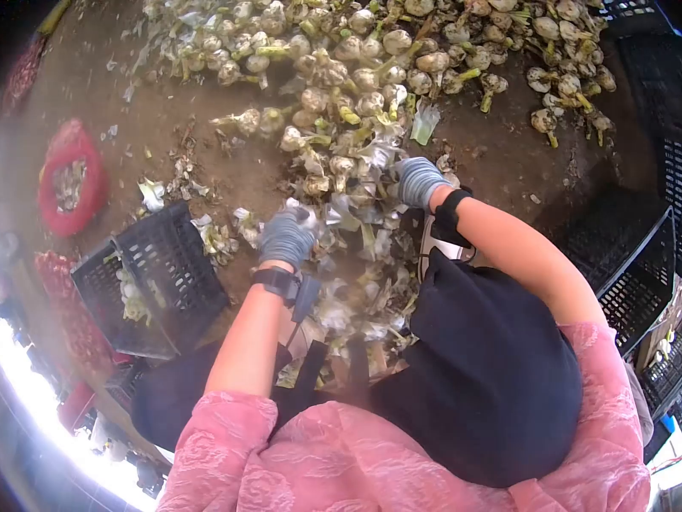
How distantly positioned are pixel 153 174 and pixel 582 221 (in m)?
1.010

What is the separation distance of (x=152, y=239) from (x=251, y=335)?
1.069 ft

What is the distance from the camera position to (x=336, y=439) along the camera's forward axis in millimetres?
214

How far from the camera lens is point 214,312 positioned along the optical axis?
23.26 inches

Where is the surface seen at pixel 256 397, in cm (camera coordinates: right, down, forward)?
(-10.2, 16.4, 26.5)

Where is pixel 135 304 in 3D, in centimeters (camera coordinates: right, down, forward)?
(-61.0, 13.0, 59.0)

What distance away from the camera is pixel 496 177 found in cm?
42.7

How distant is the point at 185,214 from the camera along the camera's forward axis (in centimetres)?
52.8

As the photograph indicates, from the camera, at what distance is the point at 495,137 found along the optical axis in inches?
15.68

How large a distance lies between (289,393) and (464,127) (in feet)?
2.023

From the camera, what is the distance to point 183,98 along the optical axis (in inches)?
16.79

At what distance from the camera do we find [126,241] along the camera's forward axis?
1.159ft

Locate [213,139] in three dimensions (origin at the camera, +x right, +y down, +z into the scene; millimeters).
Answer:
(-266, -244, 461)

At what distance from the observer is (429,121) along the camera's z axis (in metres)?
0.409

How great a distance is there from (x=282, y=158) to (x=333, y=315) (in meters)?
0.327

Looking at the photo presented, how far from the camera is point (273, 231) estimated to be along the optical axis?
380 mm
